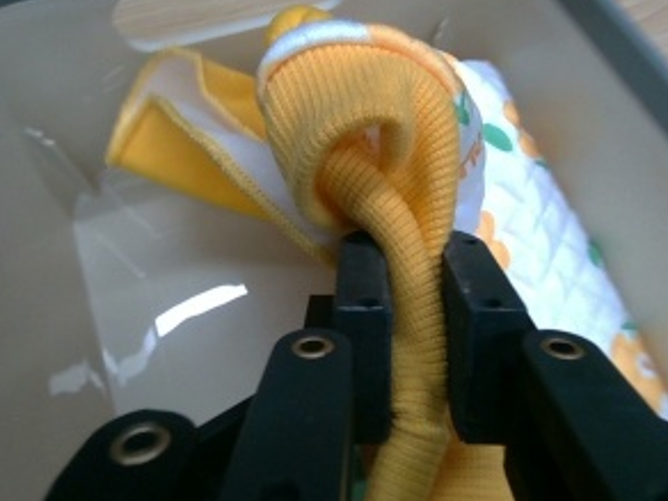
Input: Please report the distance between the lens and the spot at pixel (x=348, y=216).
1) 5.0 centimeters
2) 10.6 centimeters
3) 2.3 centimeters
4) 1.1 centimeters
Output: 2
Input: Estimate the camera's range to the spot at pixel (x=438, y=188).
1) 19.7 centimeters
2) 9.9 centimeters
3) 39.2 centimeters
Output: 2
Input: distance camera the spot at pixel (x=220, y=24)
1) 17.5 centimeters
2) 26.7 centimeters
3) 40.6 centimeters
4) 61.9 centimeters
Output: 1
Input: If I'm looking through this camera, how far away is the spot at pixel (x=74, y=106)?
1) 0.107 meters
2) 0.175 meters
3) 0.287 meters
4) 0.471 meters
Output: 2
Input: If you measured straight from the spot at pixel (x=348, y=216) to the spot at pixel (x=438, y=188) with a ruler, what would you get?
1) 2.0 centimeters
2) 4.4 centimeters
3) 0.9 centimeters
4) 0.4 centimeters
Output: 1
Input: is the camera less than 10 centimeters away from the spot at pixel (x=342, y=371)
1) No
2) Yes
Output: 2
